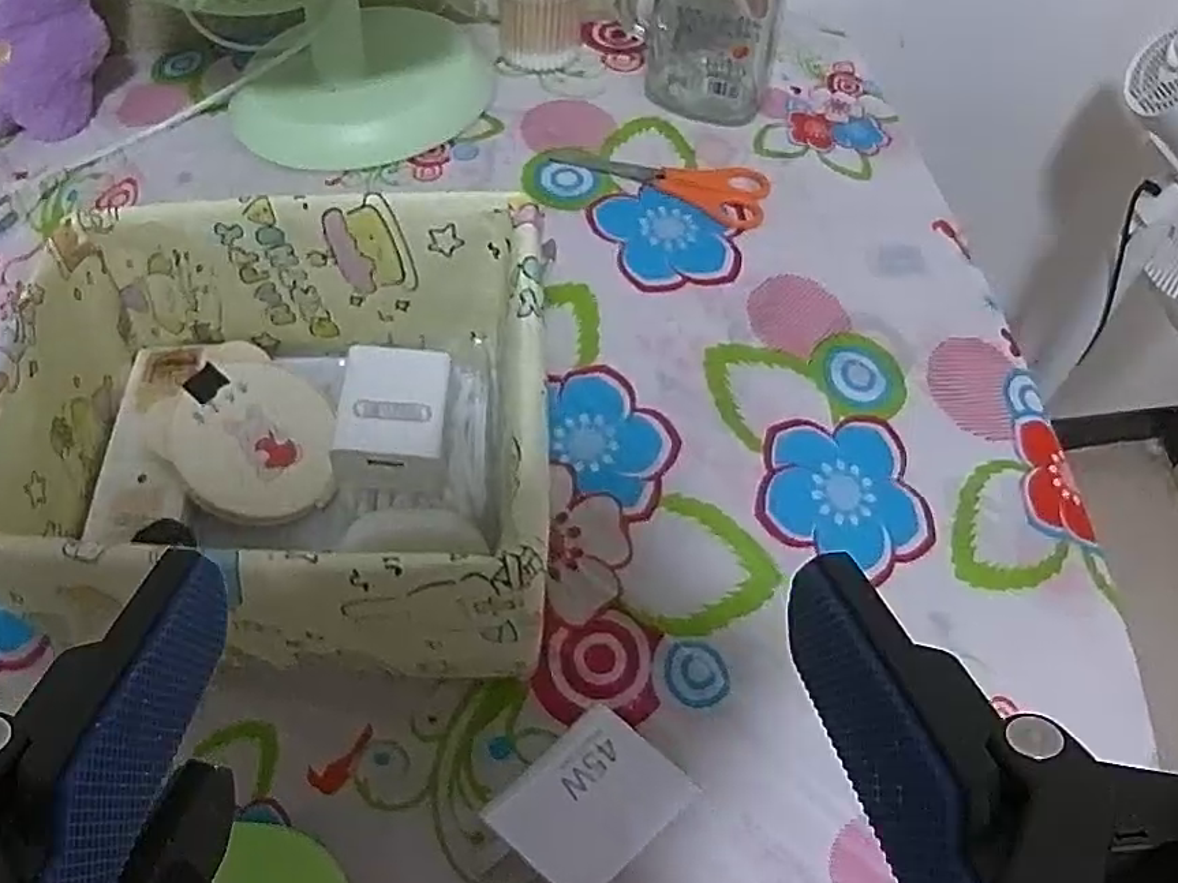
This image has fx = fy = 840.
If the two vertical halves of the frame changed places, would the part of the yellow cartoon-print box located at (280, 270) be found to the right of the centre line? Format: JSON
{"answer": "yes"}
To drag the yellow cartoon-print box located at (280, 270) toward the middle of the image, which side of it do you hold, left or right? Format: JSON
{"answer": "right"}
Turning the photo upside down by flipping it top to bottom, on which side would the white charger located at (393, 399) appear, right or left? Format: JSON
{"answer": "left"}
